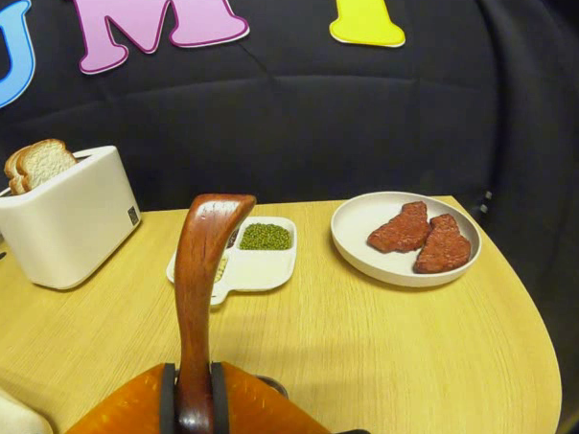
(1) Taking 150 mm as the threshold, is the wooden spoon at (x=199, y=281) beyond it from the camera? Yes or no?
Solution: no
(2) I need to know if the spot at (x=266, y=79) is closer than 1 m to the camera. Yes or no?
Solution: yes
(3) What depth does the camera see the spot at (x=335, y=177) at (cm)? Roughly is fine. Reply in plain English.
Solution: The distance from the camera to the spot at (x=335, y=177) is 64 cm.
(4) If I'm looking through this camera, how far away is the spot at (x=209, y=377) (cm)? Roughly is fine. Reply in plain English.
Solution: From the viewpoint of this photo, the spot at (x=209, y=377) is 11 cm away.
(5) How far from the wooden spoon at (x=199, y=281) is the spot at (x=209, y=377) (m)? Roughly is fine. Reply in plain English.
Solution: The Euclidean distance from the spot at (x=209, y=377) to the wooden spoon at (x=199, y=281) measures 0.05 m.
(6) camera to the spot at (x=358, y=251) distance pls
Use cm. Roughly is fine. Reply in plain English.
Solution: Along the camera's viewing axis, the spot at (x=358, y=251) is 38 cm out.
